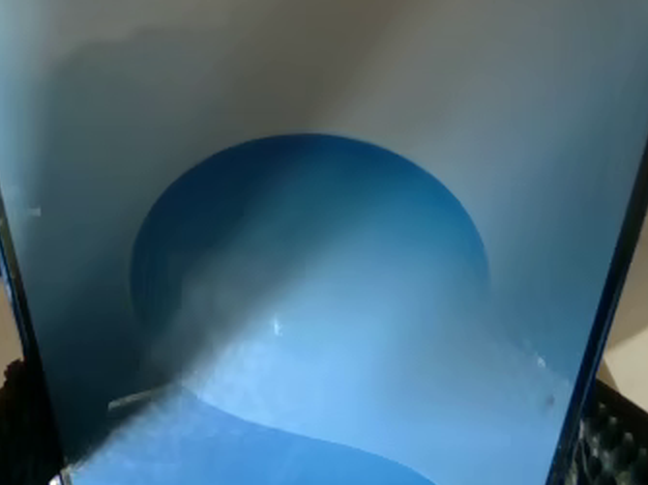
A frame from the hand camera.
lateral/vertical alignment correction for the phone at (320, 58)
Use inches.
0.1 in to the right / 2.2 in up
